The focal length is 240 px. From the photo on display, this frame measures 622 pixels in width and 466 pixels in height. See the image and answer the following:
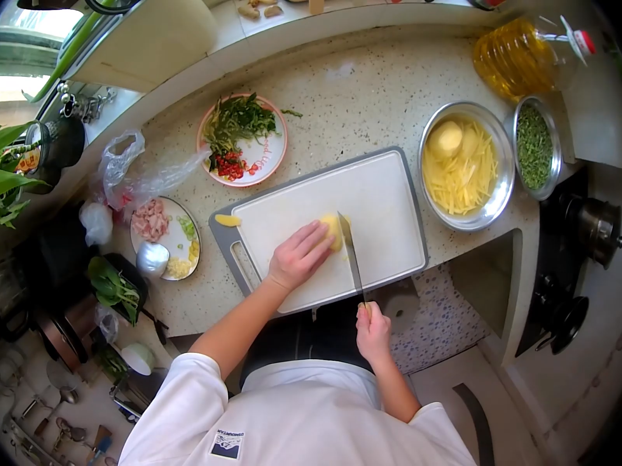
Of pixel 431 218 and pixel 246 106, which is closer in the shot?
pixel 246 106

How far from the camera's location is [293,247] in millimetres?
454

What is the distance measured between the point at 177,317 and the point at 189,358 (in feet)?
1.16

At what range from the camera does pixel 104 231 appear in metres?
0.41

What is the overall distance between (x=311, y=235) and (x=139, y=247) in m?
0.44

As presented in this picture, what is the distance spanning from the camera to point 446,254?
1.707 feet

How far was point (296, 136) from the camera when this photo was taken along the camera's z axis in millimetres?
445

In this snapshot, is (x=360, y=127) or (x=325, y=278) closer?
(x=360, y=127)

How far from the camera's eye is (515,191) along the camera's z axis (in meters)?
0.47

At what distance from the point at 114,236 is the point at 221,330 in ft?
1.46

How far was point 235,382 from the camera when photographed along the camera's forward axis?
1.941 ft

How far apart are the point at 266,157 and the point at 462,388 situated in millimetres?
2076

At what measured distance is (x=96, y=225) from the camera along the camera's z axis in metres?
0.40

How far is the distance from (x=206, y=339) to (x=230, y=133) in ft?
1.25

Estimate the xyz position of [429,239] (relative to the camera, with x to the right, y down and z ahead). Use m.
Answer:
(0.274, 0.016, 0.506)

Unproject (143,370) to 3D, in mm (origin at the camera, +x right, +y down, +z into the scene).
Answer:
(-577, 489, 584)

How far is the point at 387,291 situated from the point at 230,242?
122.2cm

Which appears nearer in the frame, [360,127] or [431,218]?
[360,127]

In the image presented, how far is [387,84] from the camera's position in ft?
1.33

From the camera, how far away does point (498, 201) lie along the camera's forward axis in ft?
1.28

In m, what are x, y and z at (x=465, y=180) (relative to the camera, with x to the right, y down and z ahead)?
(0.318, -0.106, 0.410)
